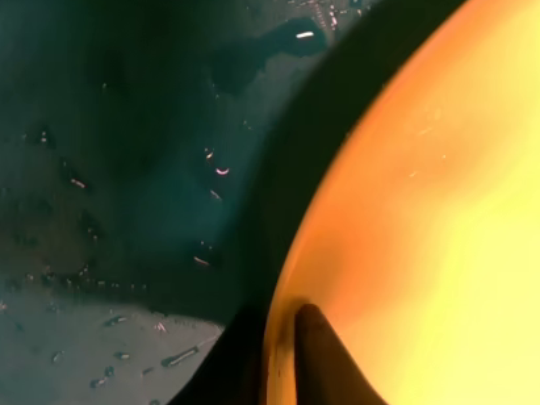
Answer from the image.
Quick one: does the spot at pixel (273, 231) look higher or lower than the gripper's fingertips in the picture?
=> In the picture, the spot at pixel (273, 231) appears higher than the gripper's fingertips.
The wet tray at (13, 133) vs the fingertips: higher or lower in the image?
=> The wet tray at (13, 133) is higher in the image.
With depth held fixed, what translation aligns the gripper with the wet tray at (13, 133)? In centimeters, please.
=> Needs 4.8cm left and 4.5cm up to point at the wet tray at (13, 133).
